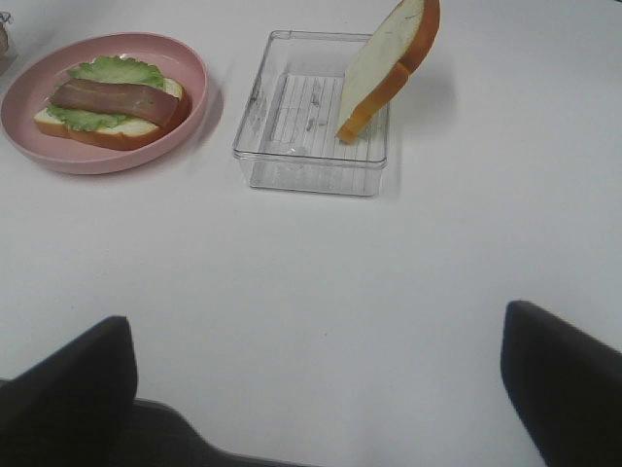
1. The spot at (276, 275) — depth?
38.9 cm
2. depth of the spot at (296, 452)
31.0 cm
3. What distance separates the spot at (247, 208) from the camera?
43.4 cm
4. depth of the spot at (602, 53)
55.5 cm
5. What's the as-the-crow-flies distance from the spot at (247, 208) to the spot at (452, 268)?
18.2 cm
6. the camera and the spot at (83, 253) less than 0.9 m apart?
Yes
